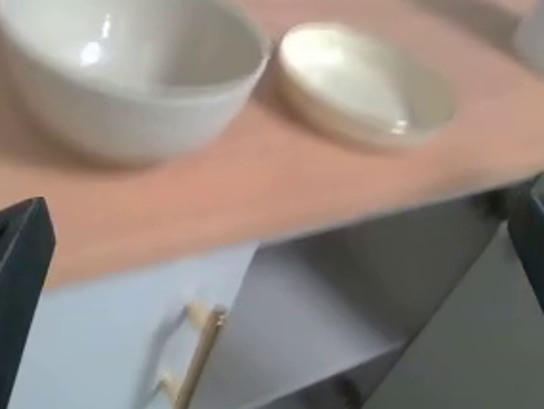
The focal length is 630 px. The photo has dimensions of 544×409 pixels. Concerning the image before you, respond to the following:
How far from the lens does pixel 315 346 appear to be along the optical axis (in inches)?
30.29

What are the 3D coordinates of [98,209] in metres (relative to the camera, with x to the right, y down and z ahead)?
(-0.081, 0.002, 0.288)

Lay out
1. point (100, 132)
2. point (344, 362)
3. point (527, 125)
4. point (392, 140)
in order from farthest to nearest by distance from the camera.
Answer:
point (344, 362)
point (527, 125)
point (392, 140)
point (100, 132)

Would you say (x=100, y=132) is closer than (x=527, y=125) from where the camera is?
Yes

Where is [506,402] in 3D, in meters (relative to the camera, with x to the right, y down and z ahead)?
(0.275, 0.233, 0.736)

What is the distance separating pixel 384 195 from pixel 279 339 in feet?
1.366

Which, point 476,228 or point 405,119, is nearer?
point 405,119

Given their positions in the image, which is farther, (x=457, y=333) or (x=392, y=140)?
(x=457, y=333)

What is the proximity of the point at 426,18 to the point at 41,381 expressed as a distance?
1.802 ft

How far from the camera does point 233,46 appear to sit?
372 mm

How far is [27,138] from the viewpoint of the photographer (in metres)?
0.310

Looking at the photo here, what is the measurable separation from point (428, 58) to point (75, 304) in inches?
16.71

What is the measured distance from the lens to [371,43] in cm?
53.1

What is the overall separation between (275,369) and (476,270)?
25.9 centimetres

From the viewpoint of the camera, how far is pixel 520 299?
2.272 feet

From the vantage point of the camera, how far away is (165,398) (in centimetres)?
48.5

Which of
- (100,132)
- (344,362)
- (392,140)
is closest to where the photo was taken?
(100,132)

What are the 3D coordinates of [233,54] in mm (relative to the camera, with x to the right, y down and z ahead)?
(-23, -87, 370)

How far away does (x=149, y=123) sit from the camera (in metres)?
0.297

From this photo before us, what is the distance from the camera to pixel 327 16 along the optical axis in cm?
61.3

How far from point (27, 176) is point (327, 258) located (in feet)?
2.114

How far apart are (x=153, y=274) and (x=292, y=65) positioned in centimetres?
18.6

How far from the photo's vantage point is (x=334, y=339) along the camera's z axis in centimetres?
79.0
